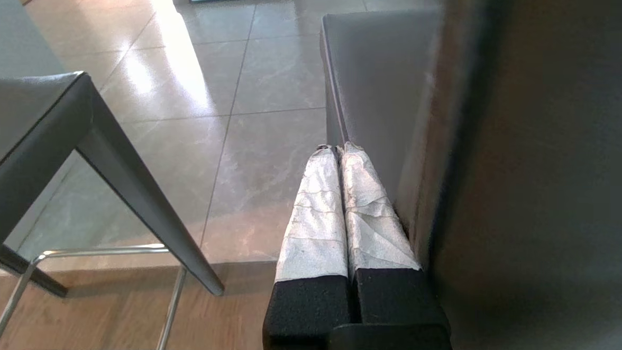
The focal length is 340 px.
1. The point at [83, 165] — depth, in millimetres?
1136 millimetres
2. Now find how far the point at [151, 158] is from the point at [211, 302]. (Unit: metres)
0.576 metres
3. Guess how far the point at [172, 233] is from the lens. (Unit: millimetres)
588 millimetres
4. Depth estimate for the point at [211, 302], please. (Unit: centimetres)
79.0 centimetres
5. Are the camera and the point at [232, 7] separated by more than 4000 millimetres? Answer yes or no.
no
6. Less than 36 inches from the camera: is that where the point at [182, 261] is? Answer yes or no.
yes
